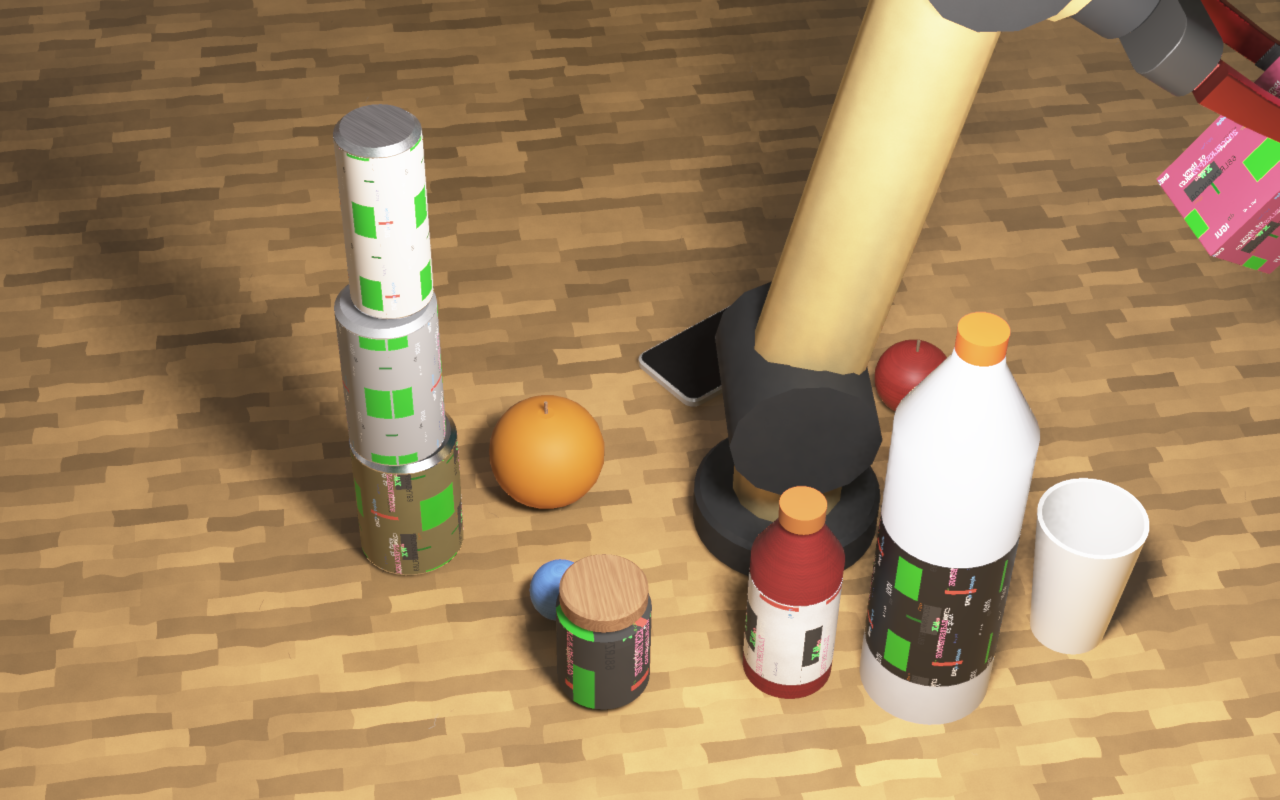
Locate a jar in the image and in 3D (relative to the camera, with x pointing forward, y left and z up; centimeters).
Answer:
(603, 631), at (128.6, 2.3, -14.8)

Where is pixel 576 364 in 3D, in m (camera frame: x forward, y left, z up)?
(1.595, 0.050, 0.028)

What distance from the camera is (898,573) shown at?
1.259 meters

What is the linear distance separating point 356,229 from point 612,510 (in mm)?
347

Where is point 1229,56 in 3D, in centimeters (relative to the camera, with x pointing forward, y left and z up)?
(193.3, -56.8, 33.1)

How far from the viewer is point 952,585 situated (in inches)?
48.96

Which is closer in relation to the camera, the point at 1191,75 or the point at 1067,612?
the point at 1191,75

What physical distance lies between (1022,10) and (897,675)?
17.59 inches

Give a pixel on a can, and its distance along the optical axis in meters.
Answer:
(384, 210), 1.213 meters

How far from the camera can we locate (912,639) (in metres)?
1.286

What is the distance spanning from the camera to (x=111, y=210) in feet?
5.681

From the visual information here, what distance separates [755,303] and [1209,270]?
1.669ft

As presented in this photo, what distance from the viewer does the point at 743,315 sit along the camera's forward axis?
138.4 cm

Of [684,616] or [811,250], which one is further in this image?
[684,616]

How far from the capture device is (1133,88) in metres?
1.891

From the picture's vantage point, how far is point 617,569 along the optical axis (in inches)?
51.52

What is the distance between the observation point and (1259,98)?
1.156 metres

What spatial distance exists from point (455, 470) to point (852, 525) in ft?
0.929

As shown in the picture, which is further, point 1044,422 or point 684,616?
point 1044,422
